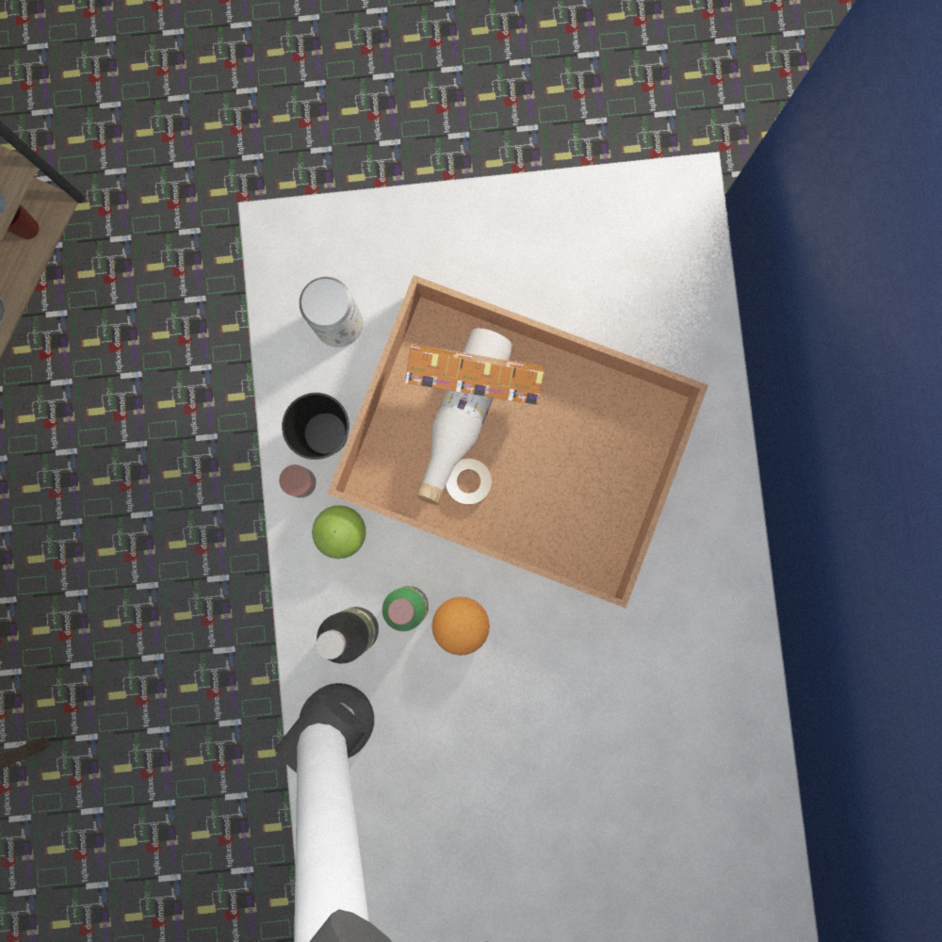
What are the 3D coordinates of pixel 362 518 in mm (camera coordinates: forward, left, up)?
(1330, 141, -62)

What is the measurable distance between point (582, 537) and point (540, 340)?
26.8cm

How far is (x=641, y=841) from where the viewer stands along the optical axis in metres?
1.325

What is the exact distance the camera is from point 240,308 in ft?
7.498

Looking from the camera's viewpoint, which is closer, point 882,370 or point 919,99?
point 919,99

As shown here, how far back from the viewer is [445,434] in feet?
4.220

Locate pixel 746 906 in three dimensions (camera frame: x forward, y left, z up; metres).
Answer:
(1.317, -0.353, -0.559)

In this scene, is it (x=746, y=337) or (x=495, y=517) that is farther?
(x=746, y=337)

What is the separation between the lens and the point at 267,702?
2215 mm

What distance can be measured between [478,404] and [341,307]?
20.8cm

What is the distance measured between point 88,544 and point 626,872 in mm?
1436

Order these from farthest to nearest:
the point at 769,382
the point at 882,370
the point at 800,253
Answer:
the point at 769,382 → the point at 800,253 → the point at 882,370

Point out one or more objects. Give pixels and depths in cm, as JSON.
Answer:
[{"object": "bottle", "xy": [460, 419], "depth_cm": 128.6}]

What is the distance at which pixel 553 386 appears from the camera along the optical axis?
1.371 m

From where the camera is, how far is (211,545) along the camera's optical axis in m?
2.244

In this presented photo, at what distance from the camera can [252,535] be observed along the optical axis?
224.4 cm

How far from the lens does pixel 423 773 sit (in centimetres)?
133.5

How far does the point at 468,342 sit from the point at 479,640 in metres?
0.381
